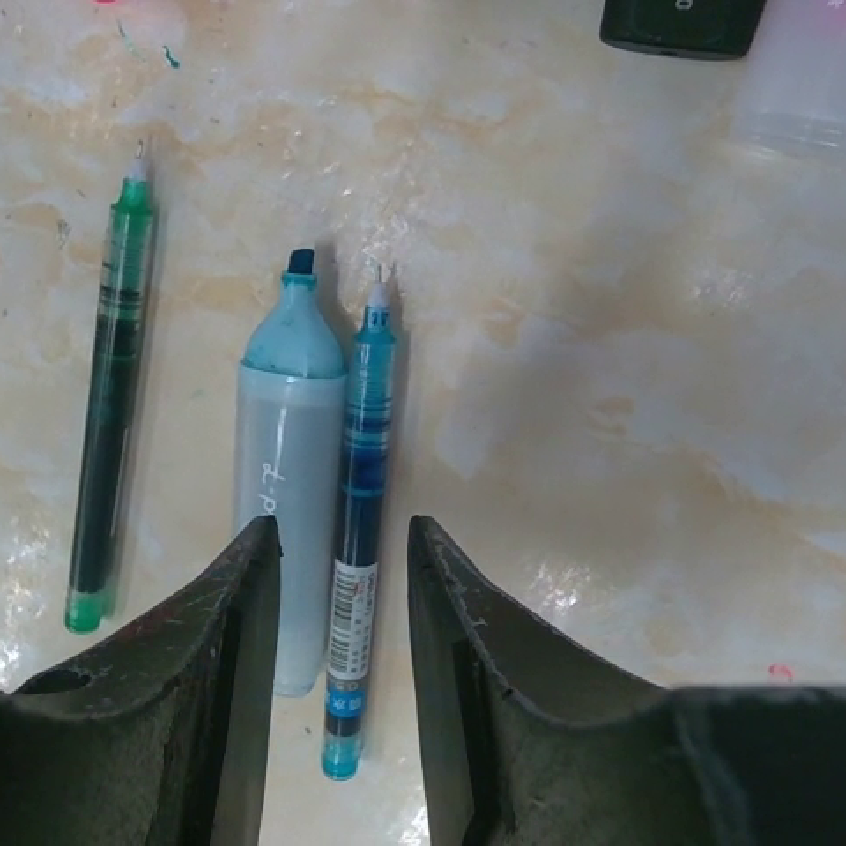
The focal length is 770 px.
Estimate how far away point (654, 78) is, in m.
0.134
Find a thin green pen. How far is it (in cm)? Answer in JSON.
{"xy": [129, 251], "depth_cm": 16.6}
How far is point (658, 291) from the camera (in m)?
0.144
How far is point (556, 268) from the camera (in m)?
0.148
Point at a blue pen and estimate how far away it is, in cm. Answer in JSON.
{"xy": [367, 413], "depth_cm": 15.9}
